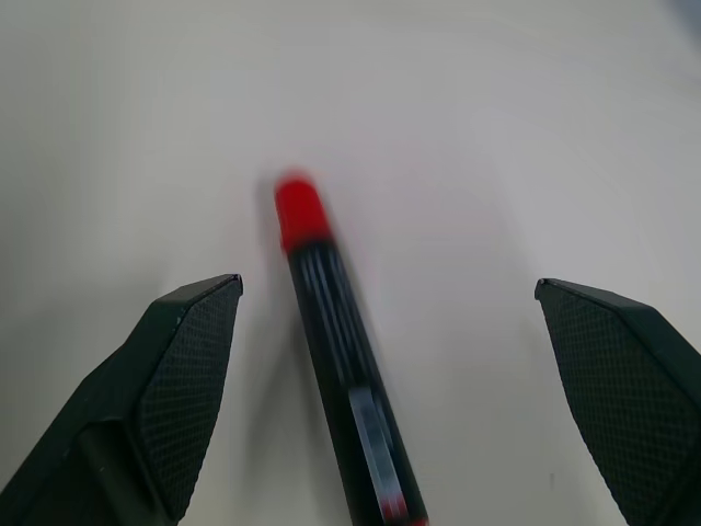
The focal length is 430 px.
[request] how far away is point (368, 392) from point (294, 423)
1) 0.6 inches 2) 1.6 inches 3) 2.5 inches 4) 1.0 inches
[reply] 4) 1.0 inches
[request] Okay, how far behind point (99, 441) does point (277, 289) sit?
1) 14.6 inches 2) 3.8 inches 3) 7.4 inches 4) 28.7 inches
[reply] 2) 3.8 inches
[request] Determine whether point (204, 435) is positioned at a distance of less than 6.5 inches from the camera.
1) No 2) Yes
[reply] 2) Yes
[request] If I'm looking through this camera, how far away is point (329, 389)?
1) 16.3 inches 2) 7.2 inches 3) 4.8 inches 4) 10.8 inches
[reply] 3) 4.8 inches
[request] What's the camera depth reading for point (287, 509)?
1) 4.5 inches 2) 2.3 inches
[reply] 1) 4.5 inches
